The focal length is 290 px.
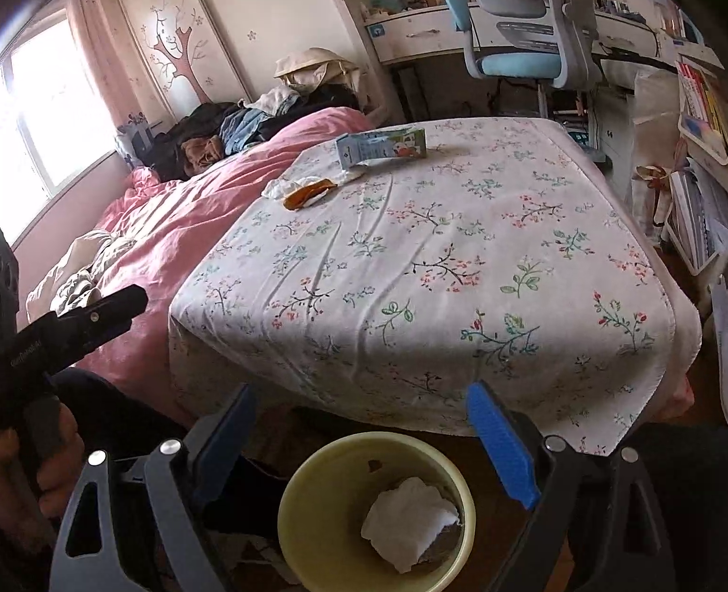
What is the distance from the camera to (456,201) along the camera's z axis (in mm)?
270

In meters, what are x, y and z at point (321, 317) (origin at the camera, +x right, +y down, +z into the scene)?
(-0.031, 0.016, 0.210)

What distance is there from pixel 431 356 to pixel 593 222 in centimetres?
18.2

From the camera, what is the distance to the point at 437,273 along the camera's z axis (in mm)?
203

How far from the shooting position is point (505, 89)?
1.108 meters

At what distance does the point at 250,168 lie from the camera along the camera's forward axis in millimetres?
534

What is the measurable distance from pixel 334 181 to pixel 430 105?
56.84 inches

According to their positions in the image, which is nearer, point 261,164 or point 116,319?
point 116,319

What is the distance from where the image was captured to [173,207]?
59.1 cm

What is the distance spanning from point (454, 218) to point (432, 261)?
6.2 cm

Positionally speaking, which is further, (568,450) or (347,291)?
(347,291)

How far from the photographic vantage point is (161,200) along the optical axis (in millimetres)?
808

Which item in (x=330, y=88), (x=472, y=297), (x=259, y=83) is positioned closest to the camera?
(x=472, y=297)

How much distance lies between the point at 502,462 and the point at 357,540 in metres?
0.454

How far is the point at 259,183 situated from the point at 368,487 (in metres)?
0.562

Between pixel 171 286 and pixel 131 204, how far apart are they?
1079mm

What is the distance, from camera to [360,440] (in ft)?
1.013

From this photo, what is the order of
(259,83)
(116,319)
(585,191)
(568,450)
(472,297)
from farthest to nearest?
(259,83)
(585,191)
(472,297)
(116,319)
(568,450)

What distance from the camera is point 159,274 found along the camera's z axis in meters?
0.372

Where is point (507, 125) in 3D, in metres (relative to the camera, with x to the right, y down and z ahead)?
(0.250, -0.301, 0.403)

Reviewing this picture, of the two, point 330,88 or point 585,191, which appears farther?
point 330,88

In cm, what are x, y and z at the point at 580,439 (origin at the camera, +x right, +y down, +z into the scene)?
(19.8, 12.7, 18.6)

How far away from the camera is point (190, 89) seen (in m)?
1.135
